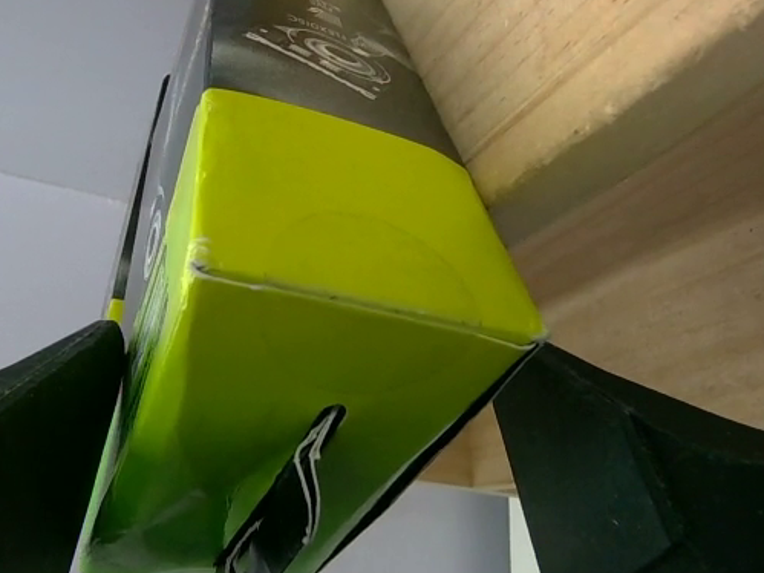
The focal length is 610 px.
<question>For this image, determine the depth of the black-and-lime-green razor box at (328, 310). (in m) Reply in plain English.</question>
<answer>The camera's distance to the black-and-lime-green razor box comes out to 0.077 m.</answer>
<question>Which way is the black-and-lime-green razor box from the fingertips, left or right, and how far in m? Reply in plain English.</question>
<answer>The left/right displacement of the black-and-lime-green razor box relative to the tool tip is 0.006 m to the right.</answer>
